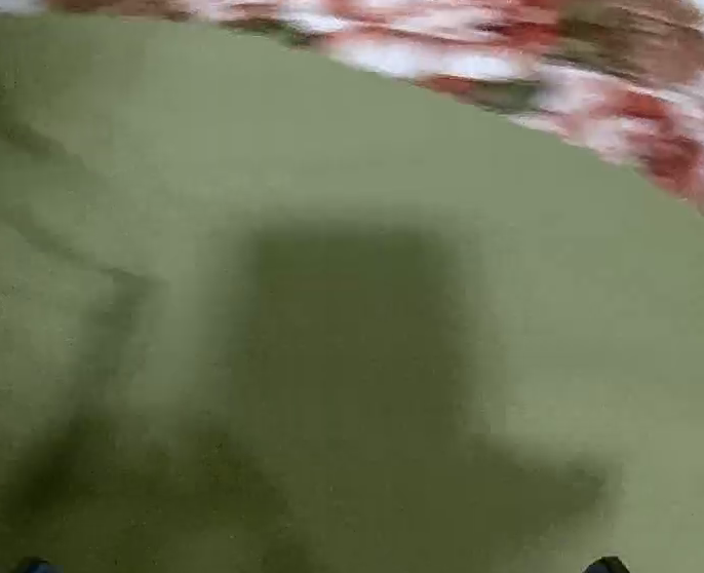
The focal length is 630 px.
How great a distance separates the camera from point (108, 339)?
0.218 metres

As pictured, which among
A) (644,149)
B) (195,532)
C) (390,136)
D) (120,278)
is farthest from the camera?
(644,149)

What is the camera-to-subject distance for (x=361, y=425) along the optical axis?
0.214m

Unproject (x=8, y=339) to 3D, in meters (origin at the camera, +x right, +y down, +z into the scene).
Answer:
(-0.133, 0.016, 0.219)

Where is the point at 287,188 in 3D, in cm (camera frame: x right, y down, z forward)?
(-2.6, -4.1, 26.0)

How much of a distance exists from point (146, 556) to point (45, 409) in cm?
6.6

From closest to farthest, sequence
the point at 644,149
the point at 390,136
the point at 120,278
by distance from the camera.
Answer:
the point at 120,278 → the point at 390,136 → the point at 644,149

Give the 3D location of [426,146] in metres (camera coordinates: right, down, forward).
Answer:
(0.033, -0.063, 0.277)

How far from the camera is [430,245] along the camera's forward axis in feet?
0.829

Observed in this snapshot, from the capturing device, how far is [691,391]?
9.46 inches

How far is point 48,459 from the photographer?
0.188 metres

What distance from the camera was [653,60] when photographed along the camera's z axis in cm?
37.7

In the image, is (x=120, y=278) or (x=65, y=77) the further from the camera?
(x=65, y=77)

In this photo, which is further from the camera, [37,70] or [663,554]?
[37,70]

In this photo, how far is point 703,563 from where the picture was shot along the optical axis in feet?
0.641

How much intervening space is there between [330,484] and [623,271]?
163 millimetres

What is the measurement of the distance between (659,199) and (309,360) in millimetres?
195

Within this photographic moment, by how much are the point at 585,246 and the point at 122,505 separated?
0.709 ft

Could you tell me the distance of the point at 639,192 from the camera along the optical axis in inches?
11.26

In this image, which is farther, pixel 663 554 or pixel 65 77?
pixel 65 77

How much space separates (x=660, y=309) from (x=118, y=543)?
9.45 inches

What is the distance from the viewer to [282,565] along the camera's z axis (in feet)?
0.605

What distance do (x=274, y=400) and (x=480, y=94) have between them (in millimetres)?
223
